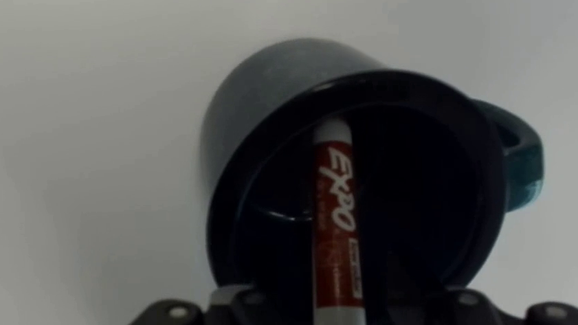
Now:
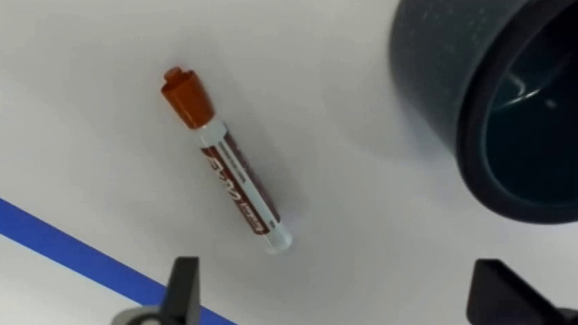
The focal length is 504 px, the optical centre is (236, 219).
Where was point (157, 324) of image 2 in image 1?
on the gripper
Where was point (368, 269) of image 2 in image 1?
out of view
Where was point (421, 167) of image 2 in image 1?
hidden
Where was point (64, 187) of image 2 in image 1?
out of view
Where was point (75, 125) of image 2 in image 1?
out of view
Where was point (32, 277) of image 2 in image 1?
out of view
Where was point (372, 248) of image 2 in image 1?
out of view
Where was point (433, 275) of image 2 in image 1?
out of view
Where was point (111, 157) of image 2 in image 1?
out of view
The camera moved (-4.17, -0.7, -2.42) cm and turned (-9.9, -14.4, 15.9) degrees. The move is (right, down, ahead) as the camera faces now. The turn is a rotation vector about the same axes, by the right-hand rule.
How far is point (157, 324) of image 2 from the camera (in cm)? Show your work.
In image 1: it moves with the camera, so can't triangulate
Estimated depth ≈ 11.6 cm
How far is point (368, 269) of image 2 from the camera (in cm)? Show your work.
In image 1: out of view, so can't triangulate
Estimated depth ≈ 32.9 cm
